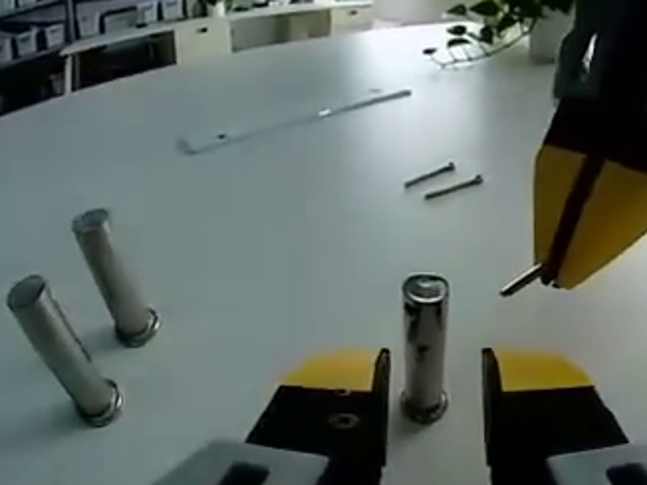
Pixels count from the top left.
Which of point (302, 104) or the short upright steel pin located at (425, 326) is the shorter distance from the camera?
the short upright steel pin located at (425, 326)
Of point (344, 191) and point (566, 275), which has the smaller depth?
point (566, 275)
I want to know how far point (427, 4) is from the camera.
around 294.7 centimetres
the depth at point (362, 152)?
around 36.2 centimetres
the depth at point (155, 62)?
around 378.1 centimetres
